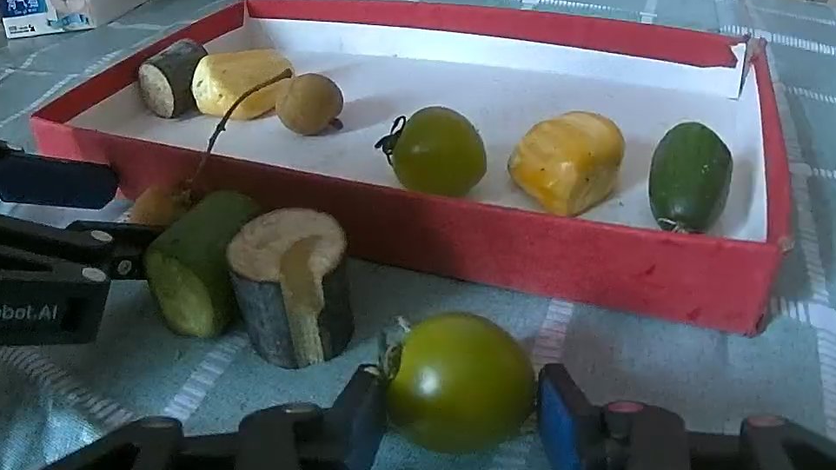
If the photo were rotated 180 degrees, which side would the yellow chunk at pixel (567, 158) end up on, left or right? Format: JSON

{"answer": "left"}

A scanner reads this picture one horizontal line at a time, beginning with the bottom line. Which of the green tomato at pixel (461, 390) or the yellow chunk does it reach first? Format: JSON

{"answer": "the green tomato"}

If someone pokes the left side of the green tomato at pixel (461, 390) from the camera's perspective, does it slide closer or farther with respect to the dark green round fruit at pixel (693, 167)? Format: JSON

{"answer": "closer"}

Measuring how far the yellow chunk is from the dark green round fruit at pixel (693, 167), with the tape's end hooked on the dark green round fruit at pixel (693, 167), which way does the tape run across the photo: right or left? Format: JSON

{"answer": "left"}

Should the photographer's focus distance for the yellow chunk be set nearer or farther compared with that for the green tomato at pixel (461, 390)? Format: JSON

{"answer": "farther"}

